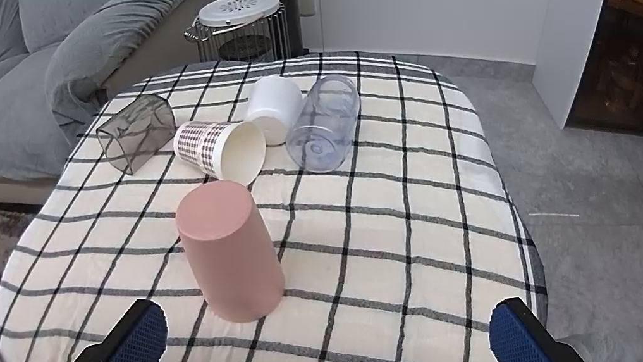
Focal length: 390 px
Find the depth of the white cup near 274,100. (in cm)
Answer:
44.5 cm
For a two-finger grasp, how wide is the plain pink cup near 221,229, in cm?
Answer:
6.4 cm
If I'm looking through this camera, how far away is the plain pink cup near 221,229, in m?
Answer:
0.253 m
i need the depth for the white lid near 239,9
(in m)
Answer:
0.745 m
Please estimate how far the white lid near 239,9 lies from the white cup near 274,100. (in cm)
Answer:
42.7 cm
